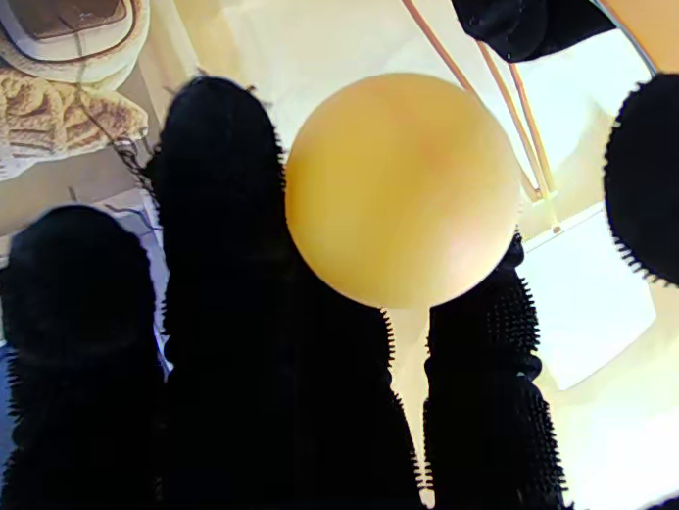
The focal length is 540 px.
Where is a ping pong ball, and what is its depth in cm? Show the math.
Location: (402, 163)
Endpoints: (402, 74), (402, 308)
Span in pixels = 308 - 74 = 234 px
Real span: about 4.2 cm
Depth = focal length * real span / span in pixels = 540 * 4.2 / 234 = 9.7 cm
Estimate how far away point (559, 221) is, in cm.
62.7
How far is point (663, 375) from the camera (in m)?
0.651
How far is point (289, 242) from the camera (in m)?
0.095
